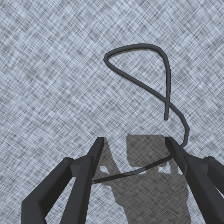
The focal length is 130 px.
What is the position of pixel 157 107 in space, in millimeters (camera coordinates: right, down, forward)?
(50, -5, 140)

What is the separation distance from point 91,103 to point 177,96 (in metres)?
0.093

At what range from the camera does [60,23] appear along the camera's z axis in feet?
0.433

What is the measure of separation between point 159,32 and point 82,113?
0.116m

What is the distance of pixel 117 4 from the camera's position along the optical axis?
0.125 m

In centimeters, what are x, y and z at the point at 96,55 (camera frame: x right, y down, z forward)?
(-1.5, -5.7, 13.5)

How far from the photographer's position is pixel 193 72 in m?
0.130

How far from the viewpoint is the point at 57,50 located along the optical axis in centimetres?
13.7

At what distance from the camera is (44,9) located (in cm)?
13.1

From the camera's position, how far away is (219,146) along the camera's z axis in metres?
0.144

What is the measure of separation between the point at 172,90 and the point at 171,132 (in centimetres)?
4.7

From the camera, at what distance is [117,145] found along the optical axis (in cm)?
15.2

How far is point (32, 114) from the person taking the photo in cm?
15.2

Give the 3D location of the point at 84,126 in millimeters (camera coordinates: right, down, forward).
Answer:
(-30, 16, 150)

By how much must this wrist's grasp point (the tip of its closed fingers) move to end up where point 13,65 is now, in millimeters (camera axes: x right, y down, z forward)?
(-122, -77, 3)

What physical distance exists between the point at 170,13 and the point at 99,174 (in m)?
0.188

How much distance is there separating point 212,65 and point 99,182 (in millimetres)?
180

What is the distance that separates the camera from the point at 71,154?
6.23 inches
